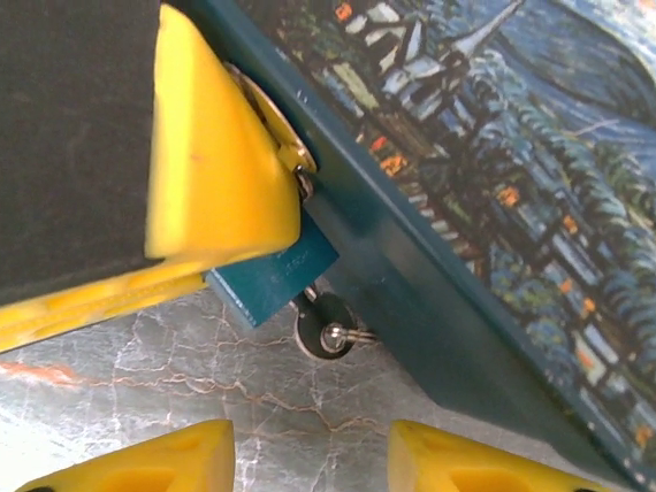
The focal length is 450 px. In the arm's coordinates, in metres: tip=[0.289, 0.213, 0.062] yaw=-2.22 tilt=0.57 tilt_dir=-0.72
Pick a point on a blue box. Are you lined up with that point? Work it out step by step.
Blue box: pixel (492, 207)
Spot straight below the gripper: (306, 402)
Error right in the picture ≈ 0.023 m
Error up in the picture ≈ 0.040 m
Picture right, in the arm's axes = (cos(yaw), sin(yaw)) = (cos(-2.22), sin(-2.22)) = (-0.605, -0.797)
Picture up, in the arm's axes = (-sin(yaw), cos(yaw)) = (0.797, -0.605)
Move = error right · picture right + error up · picture up = 0.023 · (-0.605, -0.797) + 0.040 · (0.797, -0.605) = (0.018, -0.043) m
Goal = tip + move = (0.289, 0.213) + (0.018, -0.043) = (0.307, 0.170) m
Distance to move = √(0.018² + (-0.043)²) = 0.047 m
Lined up (within 0.02 m)? 0.047 ≥ 0.02, so no
